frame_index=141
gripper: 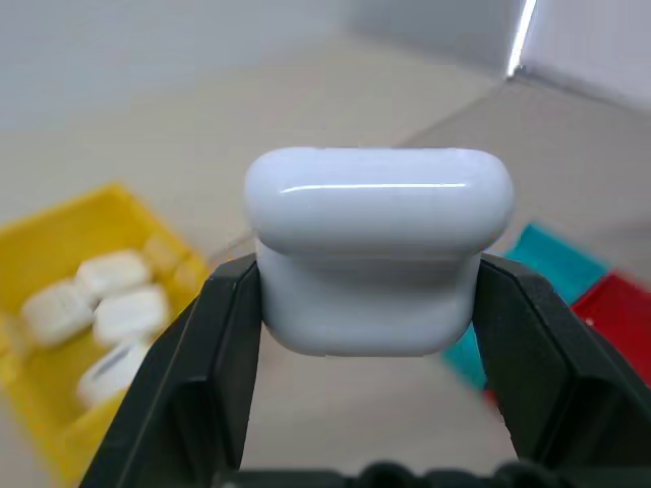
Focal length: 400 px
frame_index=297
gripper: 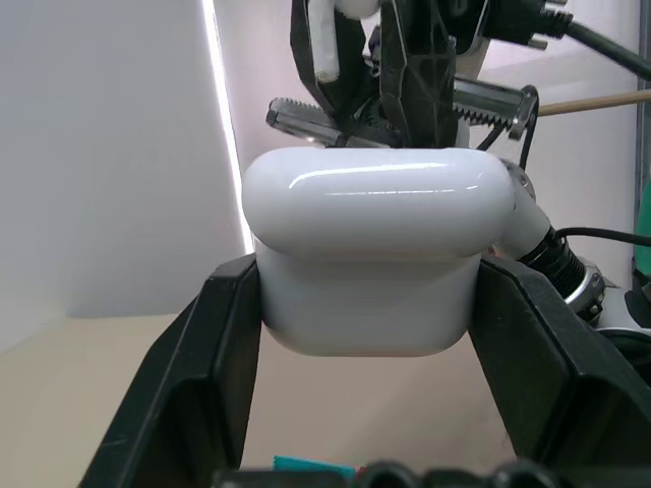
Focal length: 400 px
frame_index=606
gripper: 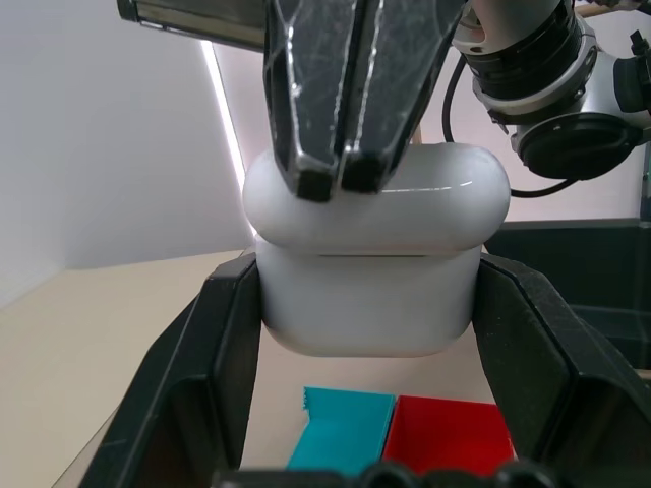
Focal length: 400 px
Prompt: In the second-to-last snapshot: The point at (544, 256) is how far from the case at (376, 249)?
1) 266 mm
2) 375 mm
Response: 1) 266 mm

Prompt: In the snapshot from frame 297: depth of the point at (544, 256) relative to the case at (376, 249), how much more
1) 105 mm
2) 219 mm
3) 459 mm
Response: 2) 219 mm

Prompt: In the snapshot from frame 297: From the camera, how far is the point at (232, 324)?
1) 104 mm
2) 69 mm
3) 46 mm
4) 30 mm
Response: 2) 69 mm

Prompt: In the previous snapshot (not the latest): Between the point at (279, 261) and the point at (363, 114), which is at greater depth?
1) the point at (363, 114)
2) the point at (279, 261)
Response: 1) the point at (363, 114)

